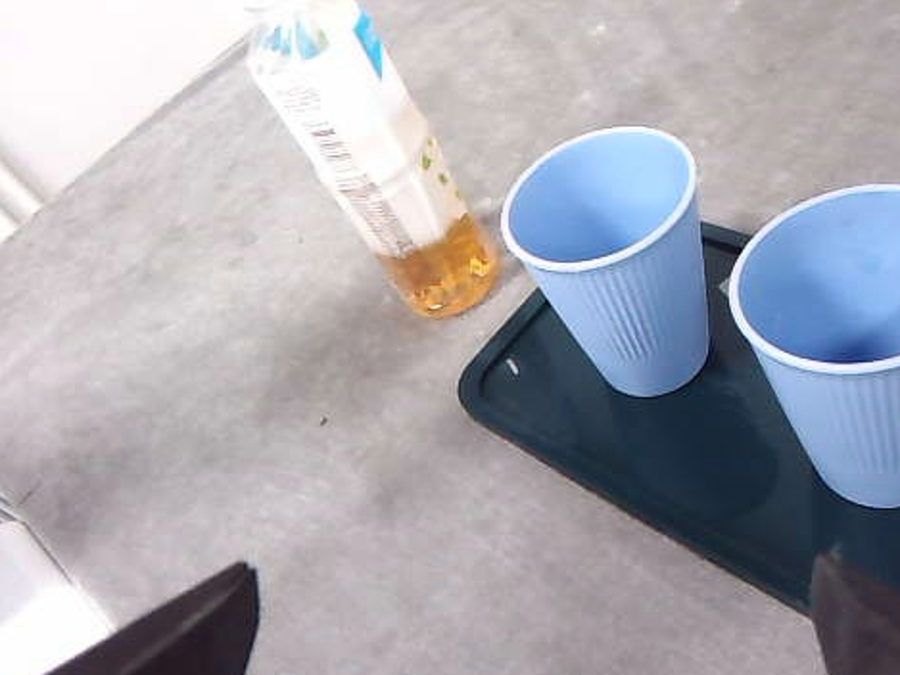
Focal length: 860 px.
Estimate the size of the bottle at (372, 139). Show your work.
Physical span: about 19.2 cm
Edges: (279, 0), (479, 300)
Span in pixels = sqrt((479 - 279)^2 + (300 - 0)^2) = 361 px
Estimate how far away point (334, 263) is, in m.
0.589
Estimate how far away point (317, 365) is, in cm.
53.3
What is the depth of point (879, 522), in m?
0.343
